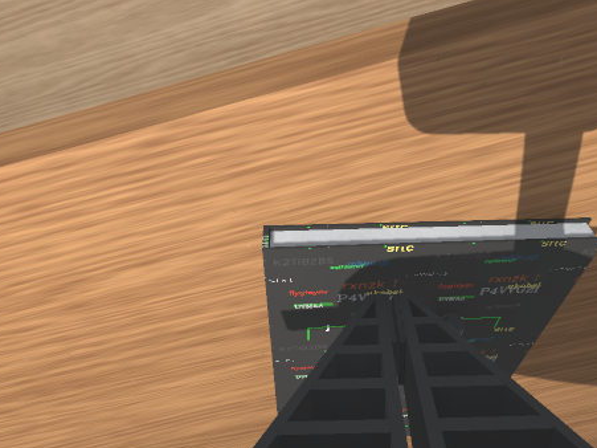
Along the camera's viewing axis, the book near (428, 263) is 149 mm out.
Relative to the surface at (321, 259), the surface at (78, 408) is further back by 99 mm.
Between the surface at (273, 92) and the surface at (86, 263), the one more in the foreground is the surface at (273, 92).
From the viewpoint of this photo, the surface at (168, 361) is 215 mm away.
